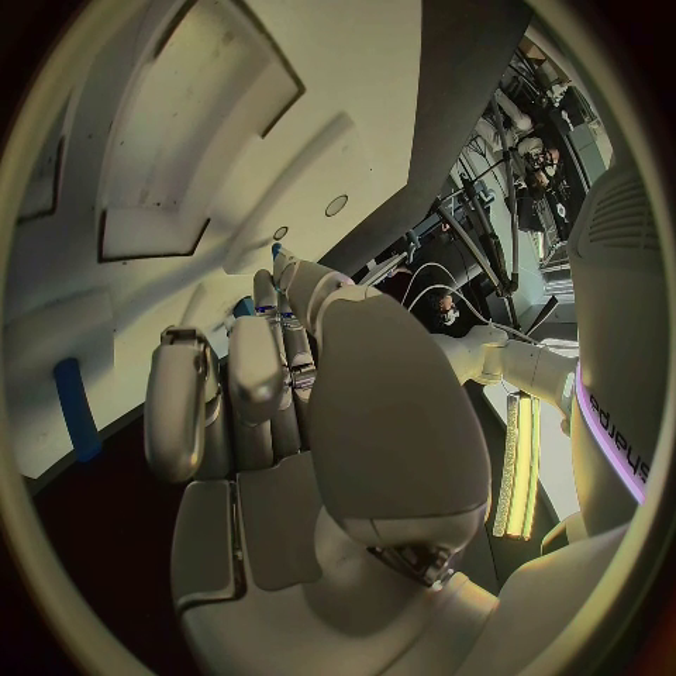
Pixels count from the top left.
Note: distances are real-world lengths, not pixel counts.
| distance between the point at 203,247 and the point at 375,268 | 1541 mm |
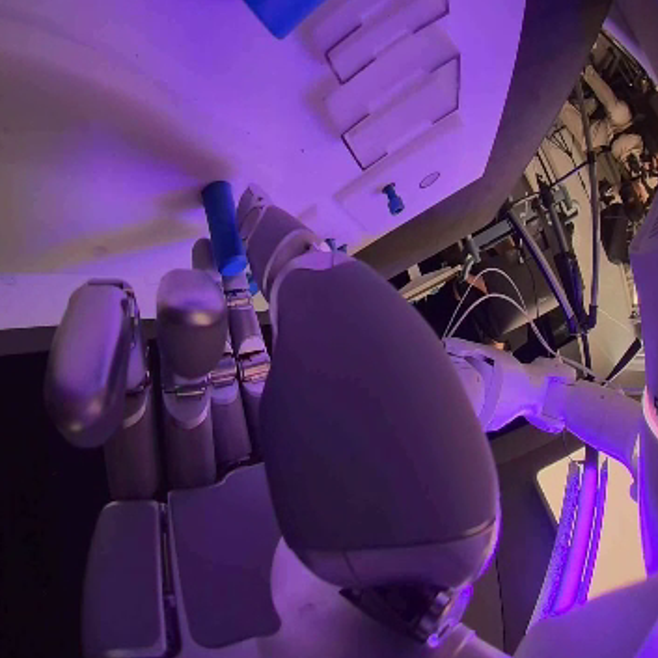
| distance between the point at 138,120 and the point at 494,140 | 311 mm |
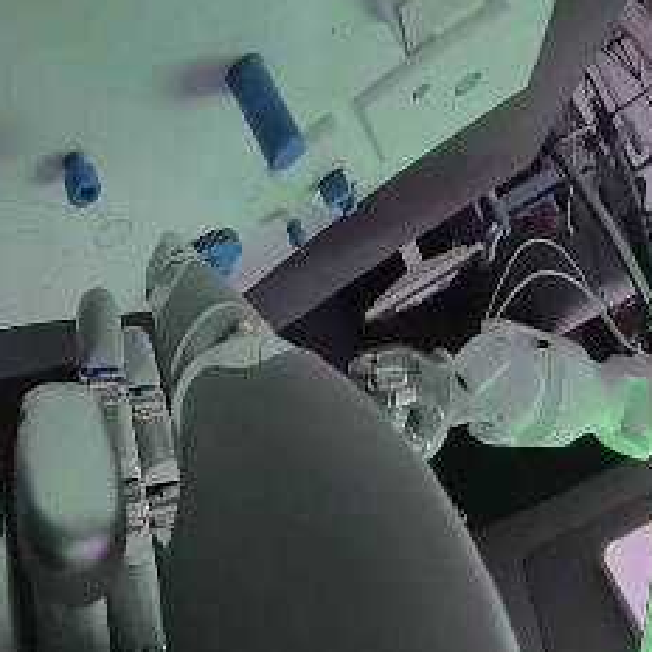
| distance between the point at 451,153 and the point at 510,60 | 149 mm |
